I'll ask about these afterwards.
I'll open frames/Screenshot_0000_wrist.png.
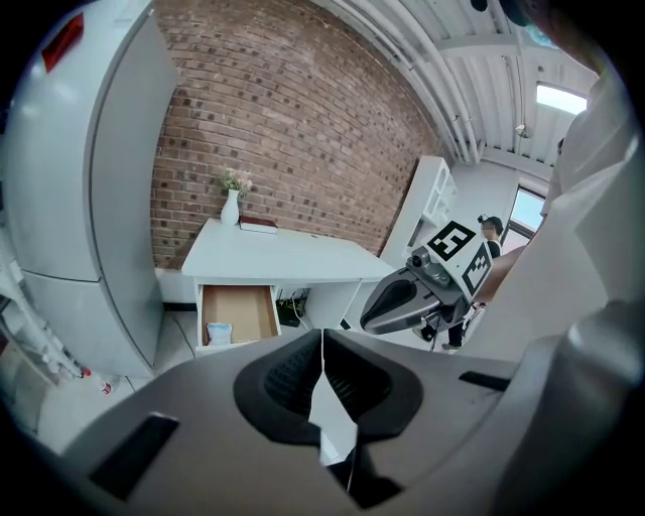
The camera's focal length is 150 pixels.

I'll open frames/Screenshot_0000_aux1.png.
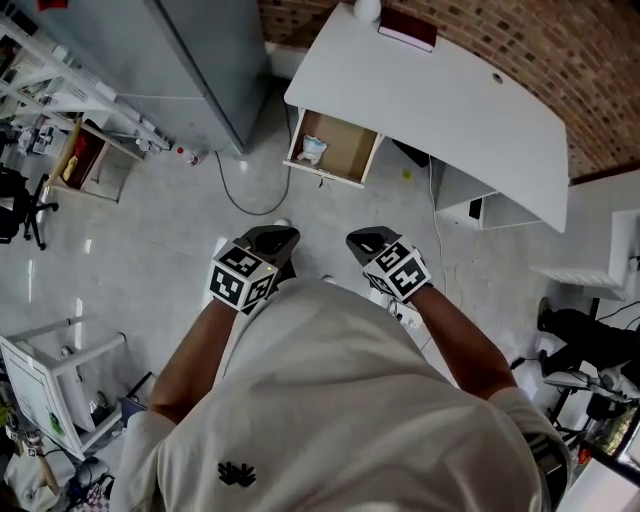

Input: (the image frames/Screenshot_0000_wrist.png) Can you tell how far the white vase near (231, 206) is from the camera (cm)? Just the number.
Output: 81.5
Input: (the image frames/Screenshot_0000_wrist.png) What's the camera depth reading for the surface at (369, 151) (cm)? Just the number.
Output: 117.9
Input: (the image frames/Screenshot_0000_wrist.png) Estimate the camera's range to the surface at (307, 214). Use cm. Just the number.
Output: 121.0
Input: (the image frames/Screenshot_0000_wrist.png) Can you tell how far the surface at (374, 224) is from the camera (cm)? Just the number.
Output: 165.5
